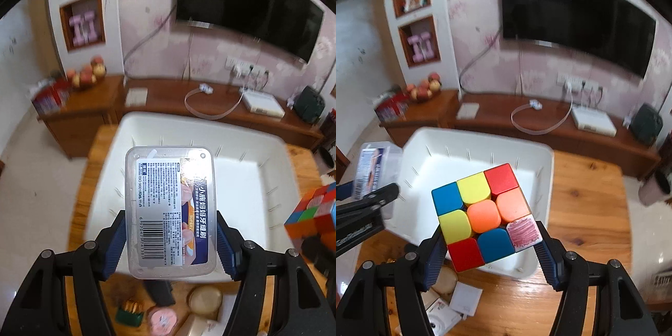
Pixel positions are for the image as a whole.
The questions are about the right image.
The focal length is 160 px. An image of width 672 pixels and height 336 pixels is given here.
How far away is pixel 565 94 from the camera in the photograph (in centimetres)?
107.8

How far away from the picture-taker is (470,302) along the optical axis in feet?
0.601

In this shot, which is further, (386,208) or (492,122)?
(492,122)

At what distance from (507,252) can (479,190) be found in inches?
1.51

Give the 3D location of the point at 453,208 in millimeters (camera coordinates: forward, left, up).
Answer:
(84, 28, -22)

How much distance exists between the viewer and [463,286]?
0.199 metres

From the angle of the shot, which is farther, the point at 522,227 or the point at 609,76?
the point at 609,76

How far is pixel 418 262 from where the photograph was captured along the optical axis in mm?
61

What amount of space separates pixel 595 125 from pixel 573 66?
443 millimetres

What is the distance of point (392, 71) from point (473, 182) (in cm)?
271.9

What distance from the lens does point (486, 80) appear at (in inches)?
42.22

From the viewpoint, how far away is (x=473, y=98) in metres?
1.121

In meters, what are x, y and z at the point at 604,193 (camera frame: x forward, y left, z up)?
(0.341, -0.255, -0.057)

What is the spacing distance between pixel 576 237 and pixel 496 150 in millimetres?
249

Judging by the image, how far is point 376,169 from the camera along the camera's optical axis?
129 millimetres

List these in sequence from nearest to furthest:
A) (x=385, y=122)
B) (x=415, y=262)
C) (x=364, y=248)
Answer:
1. (x=415, y=262)
2. (x=364, y=248)
3. (x=385, y=122)

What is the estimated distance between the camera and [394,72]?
5.531ft

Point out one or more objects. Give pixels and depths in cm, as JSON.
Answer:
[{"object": "wooden sideboard", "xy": [541, 121], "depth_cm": 94.3}, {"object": "white bin", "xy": [463, 145], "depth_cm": 35.1}, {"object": "plastic box", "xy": [373, 168], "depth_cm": 12.9}, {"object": "multicoloured puzzle cube", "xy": [484, 214], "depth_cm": 8.5}, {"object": "wooden table", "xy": [587, 207], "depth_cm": 32.0}]
